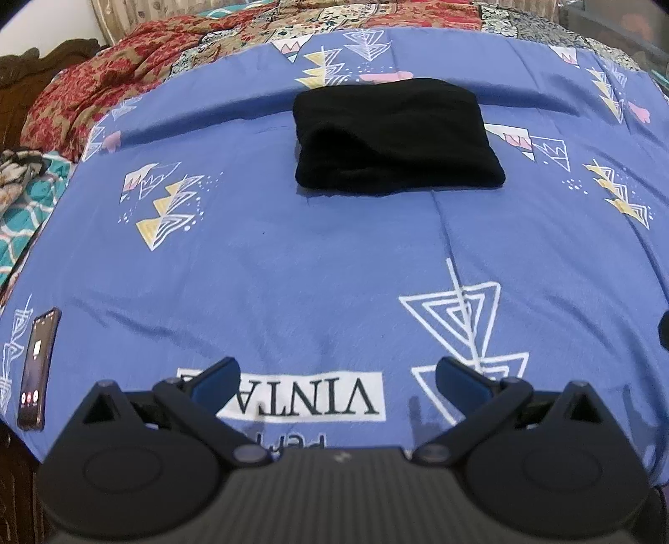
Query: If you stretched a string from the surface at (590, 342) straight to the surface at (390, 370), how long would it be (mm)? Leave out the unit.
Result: 164
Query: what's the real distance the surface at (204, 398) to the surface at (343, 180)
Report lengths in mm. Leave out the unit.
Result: 254
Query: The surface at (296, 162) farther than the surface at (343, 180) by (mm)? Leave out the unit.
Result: 60
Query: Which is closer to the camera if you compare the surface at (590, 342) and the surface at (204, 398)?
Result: surface at (204, 398)
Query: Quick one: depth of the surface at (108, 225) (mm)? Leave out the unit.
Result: 347
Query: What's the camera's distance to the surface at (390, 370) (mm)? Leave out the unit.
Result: 207
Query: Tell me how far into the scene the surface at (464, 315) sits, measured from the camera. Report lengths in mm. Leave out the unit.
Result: 222
